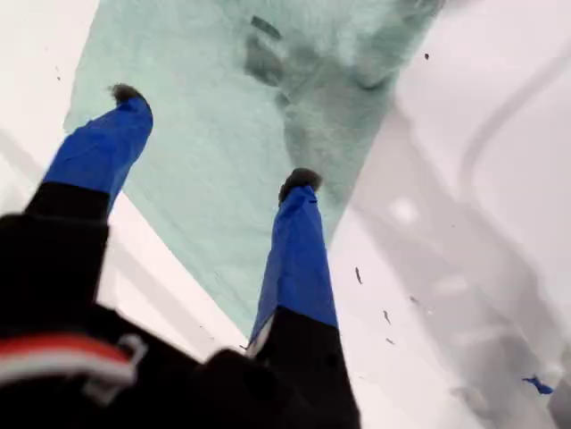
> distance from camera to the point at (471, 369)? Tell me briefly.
It's 25.2 cm away.
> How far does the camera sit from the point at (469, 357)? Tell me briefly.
About 25.0 cm from the camera.
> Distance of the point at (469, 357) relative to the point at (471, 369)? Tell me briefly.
Estimated: 0.8 cm.
